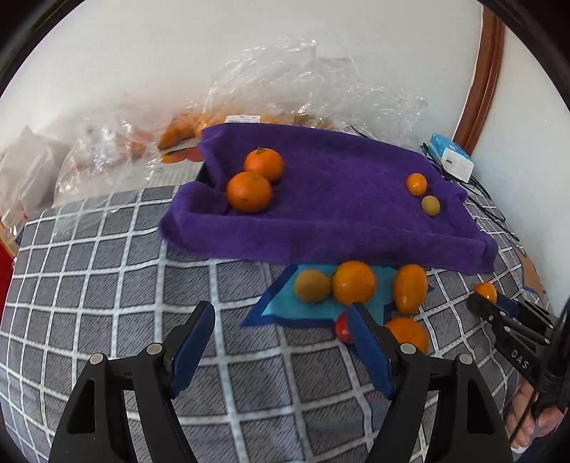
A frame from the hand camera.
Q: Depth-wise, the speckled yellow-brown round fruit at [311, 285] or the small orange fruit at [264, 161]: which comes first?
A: The speckled yellow-brown round fruit.
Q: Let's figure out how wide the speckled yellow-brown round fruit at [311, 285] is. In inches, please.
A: Just about 1 inch.
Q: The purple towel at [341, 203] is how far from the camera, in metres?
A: That's 0.23 metres.
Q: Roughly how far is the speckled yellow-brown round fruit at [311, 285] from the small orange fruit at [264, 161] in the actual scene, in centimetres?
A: approx 14 centimetres
